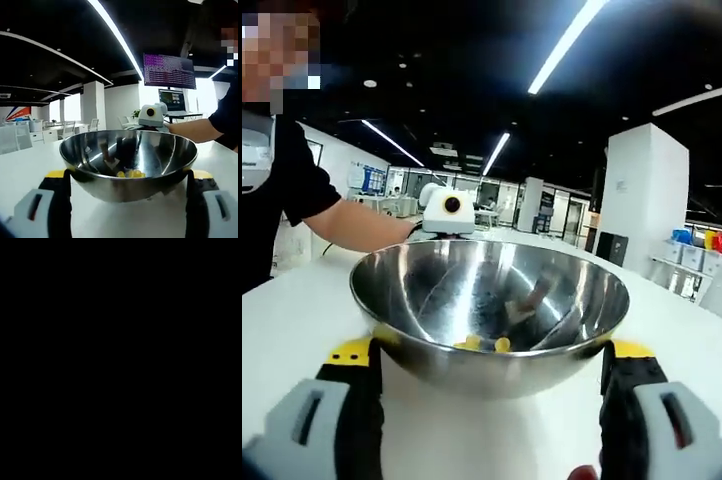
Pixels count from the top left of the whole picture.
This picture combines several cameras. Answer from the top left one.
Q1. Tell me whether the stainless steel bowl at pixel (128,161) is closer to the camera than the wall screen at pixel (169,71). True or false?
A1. true

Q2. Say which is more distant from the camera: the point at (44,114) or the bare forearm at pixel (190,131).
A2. point at (44,114)

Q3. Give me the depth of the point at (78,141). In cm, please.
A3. 17

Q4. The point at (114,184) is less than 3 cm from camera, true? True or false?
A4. false

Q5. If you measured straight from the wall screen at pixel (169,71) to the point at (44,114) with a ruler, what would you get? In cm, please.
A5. 752

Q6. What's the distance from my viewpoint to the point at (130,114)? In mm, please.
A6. 4838

